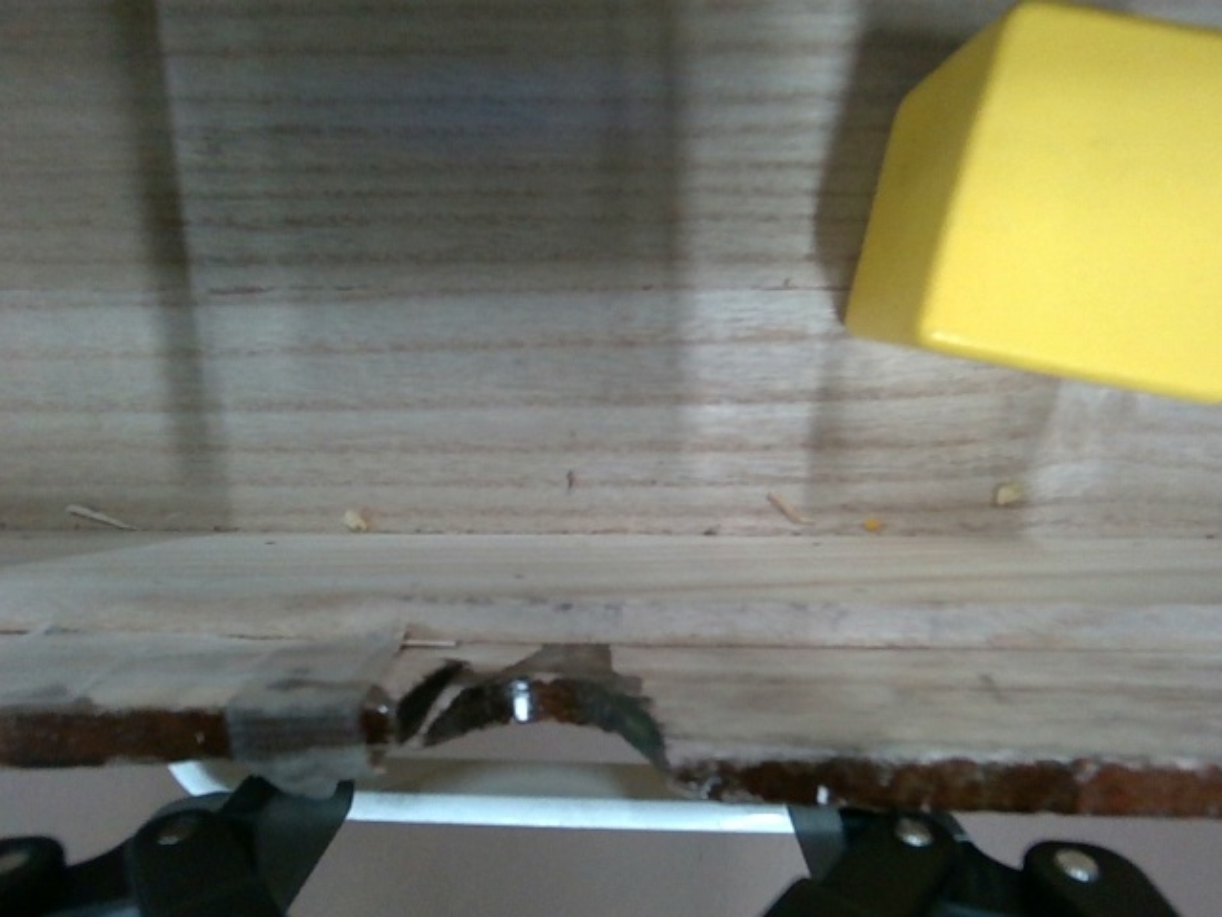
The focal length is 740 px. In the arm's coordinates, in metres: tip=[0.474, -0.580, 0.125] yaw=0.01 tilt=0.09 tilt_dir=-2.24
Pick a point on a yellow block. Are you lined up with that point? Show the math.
Yellow block: pixel (1045, 234)
Going straight down, the gripper lands at: (570, 746)
Offset right in the image: about 0.082 m
Offset up in the image: about 0.103 m
Image right, in the arm's axes = (cos(yaw), sin(yaw)) = (cos(0.01), sin(0.01)) = (1.000, 0.010)
Image up, in the arm's axes = (-sin(yaw), cos(yaw)) = (-0.010, 1.000)
Move = offset right * image right + offset up * image up = 0.082 * (1.000, 0.010) + 0.103 * (-0.010, 1.000) = (0.081, 0.104) m
New position = tip + move = (0.474, -0.580) + (0.081, 0.104) = (0.555, -0.476) m
Distance to move = sqrt(0.081^2 + 0.104^2) = 0.132 m
Lined up (within 0.02 m)? 0.132 >= 0.02, so no
